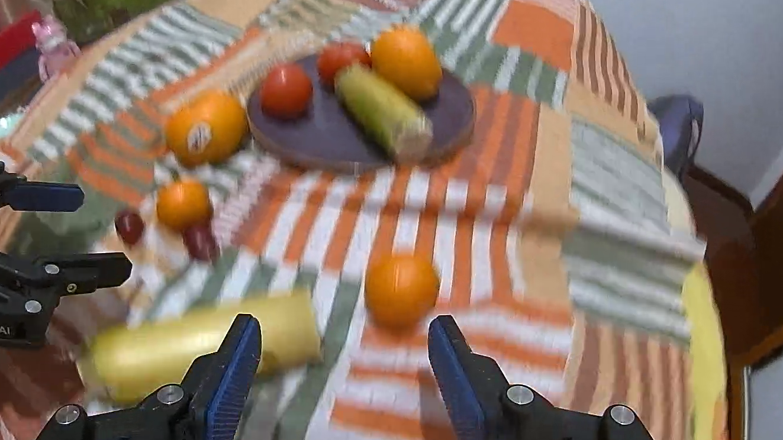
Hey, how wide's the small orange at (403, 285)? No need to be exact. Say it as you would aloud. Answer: Three centimetres.
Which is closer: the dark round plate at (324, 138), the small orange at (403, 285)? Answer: The small orange.
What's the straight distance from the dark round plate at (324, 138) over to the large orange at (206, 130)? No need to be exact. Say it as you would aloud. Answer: Nine centimetres.
